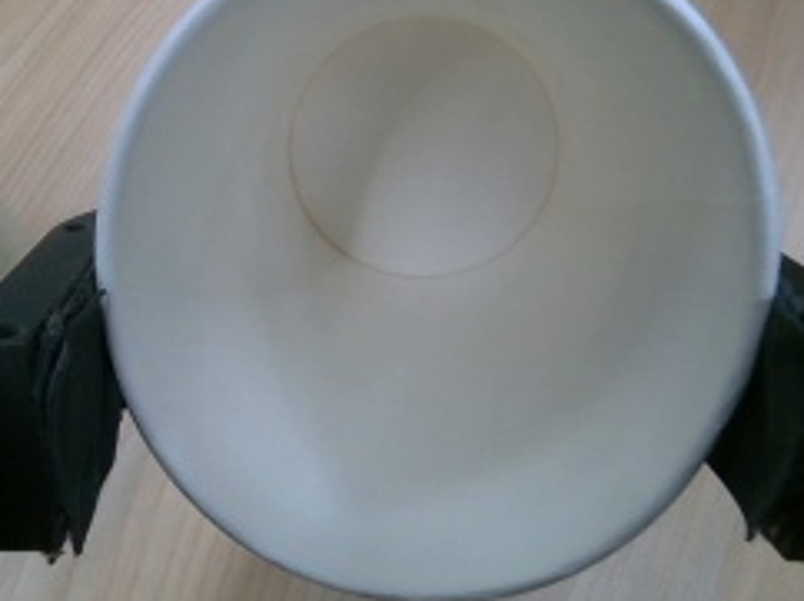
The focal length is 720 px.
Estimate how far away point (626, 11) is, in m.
0.078
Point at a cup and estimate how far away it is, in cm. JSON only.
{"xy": [440, 247], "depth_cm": 13.0}
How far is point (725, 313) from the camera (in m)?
0.082
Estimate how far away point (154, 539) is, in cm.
19.5
